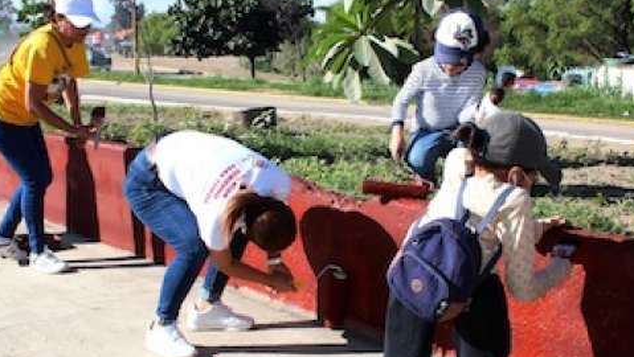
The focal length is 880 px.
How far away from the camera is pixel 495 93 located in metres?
7.50

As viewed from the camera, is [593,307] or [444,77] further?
[444,77]

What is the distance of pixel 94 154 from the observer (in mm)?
5882

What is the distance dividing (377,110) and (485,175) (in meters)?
17.9

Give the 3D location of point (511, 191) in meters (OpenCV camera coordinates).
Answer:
(0.63, 0.04, 2.88)

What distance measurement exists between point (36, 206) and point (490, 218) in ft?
10.8

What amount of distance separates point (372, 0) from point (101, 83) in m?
28.6

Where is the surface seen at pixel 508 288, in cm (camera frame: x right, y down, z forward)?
(64, 37, 295)

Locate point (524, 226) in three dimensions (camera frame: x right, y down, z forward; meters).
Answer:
(0.67, 0.16, 2.87)

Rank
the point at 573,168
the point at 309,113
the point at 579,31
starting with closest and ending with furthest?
1. the point at 573,168
2. the point at 309,113
3. the point at 579,31

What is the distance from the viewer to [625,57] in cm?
3497

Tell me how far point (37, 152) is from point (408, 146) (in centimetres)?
232

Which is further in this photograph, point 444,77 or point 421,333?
point 444,77

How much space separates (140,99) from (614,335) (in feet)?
73.3

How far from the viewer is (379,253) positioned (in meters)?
4.03

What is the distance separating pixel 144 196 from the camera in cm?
406

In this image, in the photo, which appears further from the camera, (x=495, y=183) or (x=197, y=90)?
(x=197, y=90)

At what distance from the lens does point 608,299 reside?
10.3 ft

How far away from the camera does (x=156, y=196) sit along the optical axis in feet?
13.3

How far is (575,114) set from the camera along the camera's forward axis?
67.6 ft

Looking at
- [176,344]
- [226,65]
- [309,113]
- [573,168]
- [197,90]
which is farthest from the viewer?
[226,65]

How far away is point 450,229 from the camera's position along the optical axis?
2.78 metres

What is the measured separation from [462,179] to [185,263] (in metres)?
1.45
